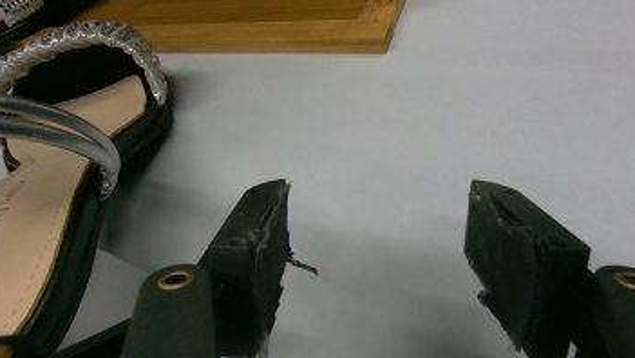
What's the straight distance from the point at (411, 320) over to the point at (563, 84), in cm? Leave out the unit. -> 12.9
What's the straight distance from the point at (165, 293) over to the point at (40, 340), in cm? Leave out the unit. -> 4.8
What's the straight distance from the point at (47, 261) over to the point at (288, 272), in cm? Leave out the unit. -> 7.0
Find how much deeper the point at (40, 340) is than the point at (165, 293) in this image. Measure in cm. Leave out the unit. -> 2.6
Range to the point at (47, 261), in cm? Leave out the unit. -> 10.4
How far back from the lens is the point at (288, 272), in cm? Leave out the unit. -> 14.1
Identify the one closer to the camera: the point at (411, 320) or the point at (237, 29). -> point at (411, 320)
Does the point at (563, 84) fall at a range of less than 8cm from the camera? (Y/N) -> N
